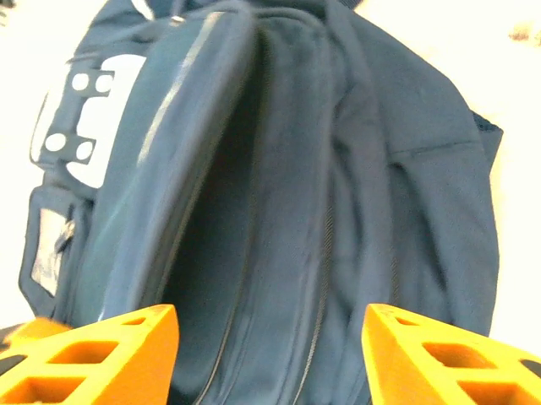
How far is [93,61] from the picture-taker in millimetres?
303

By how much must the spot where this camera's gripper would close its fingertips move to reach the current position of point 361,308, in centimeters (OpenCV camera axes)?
(4.8, 2.3, 7.9)

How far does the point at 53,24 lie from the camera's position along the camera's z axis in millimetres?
537

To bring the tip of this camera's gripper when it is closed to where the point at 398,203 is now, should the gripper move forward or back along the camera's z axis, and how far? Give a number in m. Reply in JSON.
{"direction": "forward", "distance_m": 0.094}

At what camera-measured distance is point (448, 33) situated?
0.217 metres

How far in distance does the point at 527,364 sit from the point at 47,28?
71.4cm

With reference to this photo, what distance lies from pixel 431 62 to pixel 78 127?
30.0 centimetres

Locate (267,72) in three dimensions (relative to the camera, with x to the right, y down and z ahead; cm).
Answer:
(-0.1, -7.4, 19.2)

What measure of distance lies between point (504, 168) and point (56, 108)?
38.2 cm

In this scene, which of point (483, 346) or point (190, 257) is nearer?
point (483, 346)

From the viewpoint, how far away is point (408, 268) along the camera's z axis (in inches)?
7.13

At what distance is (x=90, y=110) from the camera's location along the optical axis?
29.8 cm

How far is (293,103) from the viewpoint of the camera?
7.54 inches

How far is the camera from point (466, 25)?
21.2 centimetres

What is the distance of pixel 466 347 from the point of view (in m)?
0.070

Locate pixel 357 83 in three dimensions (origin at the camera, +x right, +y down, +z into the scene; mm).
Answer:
(52, -68, 191)

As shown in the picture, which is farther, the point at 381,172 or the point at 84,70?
the point at 84,70

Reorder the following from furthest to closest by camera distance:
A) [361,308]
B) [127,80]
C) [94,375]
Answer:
1. [127,80]
2. [361,308]
3. [94,375]

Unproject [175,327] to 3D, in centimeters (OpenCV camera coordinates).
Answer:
(-2.6, 3.6, 9.4)

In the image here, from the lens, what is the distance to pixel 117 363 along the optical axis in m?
0.063

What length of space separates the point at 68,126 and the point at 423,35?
1.027 ft

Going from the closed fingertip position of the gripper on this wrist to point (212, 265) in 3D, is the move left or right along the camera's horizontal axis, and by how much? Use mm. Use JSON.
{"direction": "left", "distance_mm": 34}

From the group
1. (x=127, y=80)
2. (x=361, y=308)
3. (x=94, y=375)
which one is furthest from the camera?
(x=127, y=80)

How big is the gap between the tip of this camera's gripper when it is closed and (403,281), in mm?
113

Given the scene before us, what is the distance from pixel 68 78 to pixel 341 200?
0.295 meters

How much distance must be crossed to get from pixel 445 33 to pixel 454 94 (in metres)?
0.063
